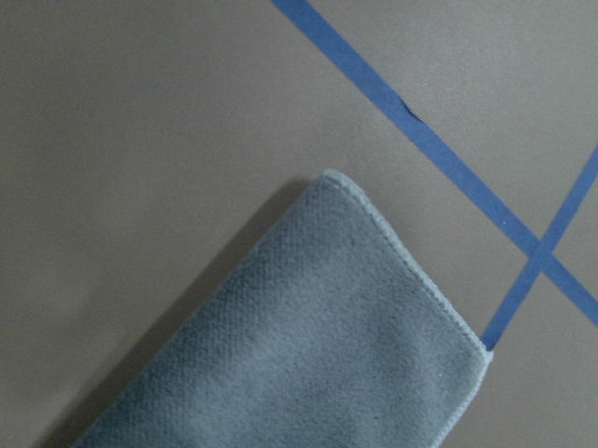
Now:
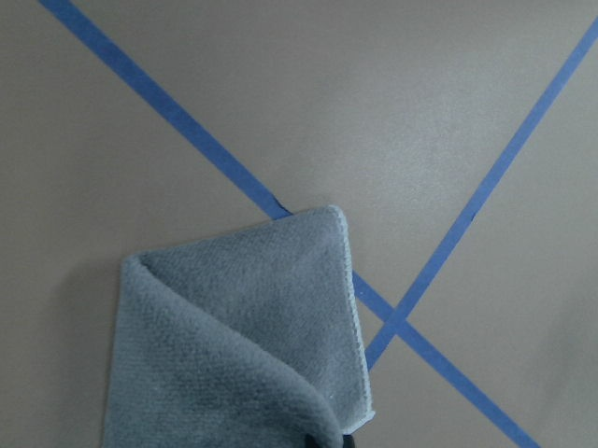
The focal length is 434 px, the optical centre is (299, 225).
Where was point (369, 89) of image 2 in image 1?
out of view
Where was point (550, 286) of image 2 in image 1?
out of view
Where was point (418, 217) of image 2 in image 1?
out of view
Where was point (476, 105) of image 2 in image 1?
out of view
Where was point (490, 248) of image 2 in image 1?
out of view
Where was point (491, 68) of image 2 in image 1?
out of view
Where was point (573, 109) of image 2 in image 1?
out of view
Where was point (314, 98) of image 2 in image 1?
out of view
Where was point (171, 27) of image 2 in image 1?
out of view
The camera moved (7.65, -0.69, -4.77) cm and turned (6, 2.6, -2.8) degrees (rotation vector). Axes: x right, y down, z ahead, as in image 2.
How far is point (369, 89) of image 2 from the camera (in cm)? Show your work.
In image 1: out of view, so can't triangulate
Estimated depth ≈ 25.0 cm
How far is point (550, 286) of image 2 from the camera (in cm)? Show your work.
In image 1: out of view, so can't triangulate
Estimated depth ≈ 29.6 cm
